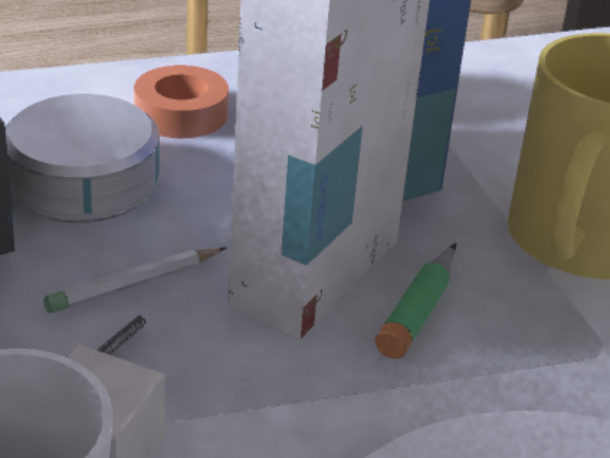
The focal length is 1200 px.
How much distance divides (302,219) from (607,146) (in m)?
0.154

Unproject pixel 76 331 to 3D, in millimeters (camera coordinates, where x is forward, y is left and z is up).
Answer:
(554, 106, -48)

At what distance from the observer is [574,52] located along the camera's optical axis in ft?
2.062

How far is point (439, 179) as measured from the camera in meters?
0.668

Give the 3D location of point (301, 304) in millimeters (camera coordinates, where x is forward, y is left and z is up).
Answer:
(550, 2, -34)

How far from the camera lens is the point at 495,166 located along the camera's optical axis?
0.700 meters

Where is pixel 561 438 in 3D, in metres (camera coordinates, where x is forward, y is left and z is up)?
(0.497, -0.102, -0.083)

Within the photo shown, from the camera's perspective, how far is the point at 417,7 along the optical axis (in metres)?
0.544

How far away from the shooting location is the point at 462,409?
53.3 centimetres

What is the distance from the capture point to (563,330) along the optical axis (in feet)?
1.913

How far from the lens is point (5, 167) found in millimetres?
570

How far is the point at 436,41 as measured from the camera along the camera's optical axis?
0.612m

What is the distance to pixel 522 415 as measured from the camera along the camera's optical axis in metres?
0.501
